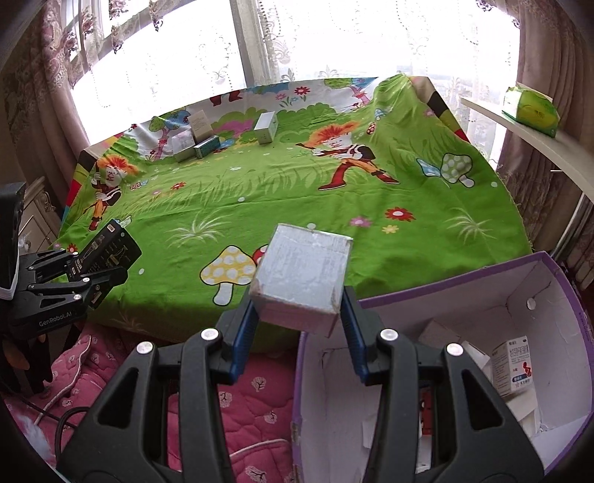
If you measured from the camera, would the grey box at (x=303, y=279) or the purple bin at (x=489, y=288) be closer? grey box
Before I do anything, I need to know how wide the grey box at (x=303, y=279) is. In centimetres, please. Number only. 3.8
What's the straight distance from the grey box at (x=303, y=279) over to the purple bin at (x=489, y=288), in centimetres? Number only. 23.2
